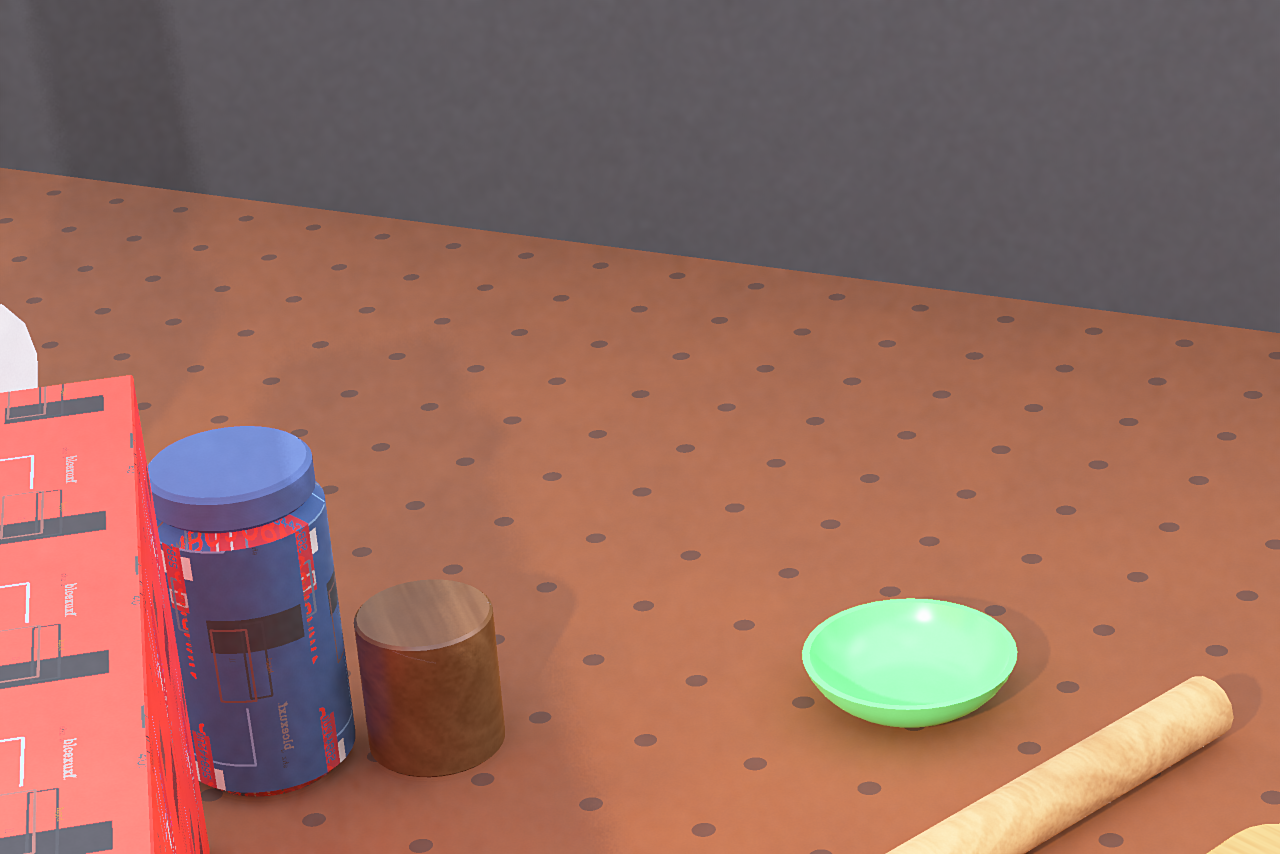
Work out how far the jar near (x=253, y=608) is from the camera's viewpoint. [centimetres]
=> 101.3
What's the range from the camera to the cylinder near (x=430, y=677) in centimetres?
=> 103.9
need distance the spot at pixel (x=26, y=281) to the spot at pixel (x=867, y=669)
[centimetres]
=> 65.8
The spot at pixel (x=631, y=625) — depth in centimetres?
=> 115.7
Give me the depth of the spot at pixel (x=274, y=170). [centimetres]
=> 162.8
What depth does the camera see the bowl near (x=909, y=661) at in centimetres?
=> 110.8
